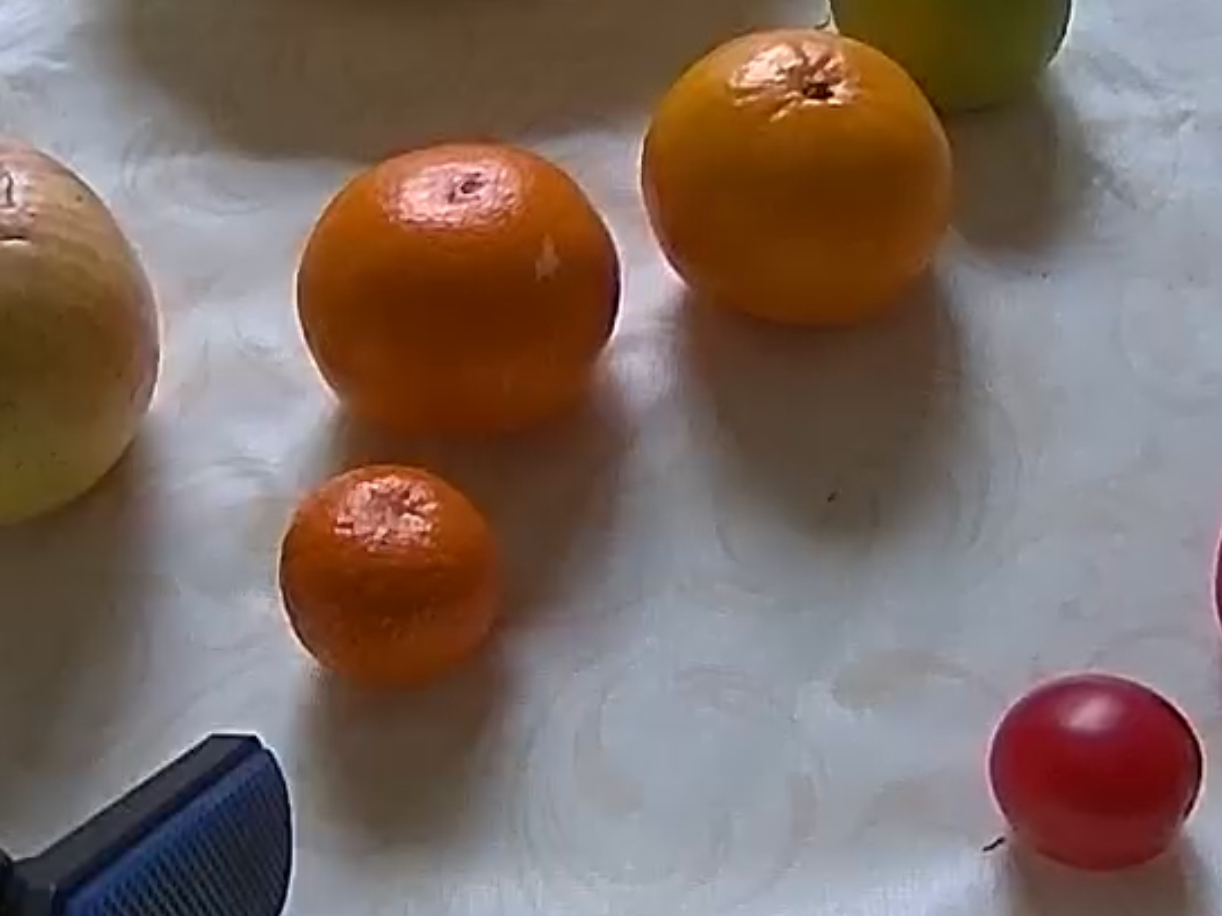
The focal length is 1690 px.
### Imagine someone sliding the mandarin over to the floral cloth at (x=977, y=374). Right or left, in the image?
right

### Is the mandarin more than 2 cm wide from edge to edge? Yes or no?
yes

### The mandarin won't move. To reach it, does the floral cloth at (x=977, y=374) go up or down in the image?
down

